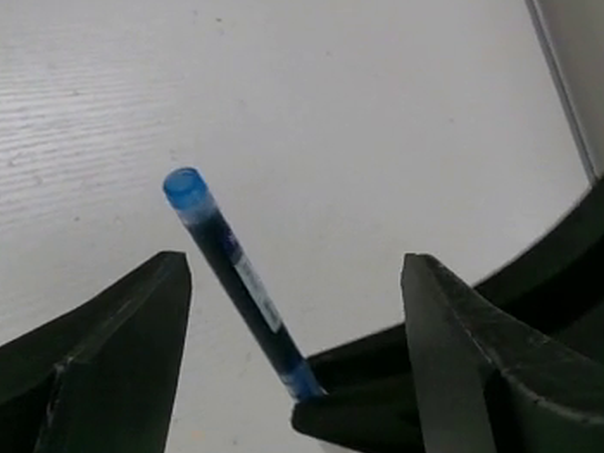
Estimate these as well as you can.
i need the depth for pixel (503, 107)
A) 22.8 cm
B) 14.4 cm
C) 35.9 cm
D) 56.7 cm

D) 56.7 cm

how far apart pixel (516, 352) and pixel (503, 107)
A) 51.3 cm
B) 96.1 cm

A) 51.3 cm

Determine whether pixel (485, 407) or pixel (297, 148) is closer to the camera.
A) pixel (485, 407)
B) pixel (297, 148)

A) pixel (485, 407)

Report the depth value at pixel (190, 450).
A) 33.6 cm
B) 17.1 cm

A) 33.6 cm

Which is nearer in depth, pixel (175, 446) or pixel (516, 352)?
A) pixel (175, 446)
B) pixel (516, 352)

B) pixel (516, 352)

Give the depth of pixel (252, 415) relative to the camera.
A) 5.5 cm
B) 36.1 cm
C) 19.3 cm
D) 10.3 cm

B) 36.1 cm

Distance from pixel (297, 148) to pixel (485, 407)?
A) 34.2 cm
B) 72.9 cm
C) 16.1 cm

A) 34.2 cm

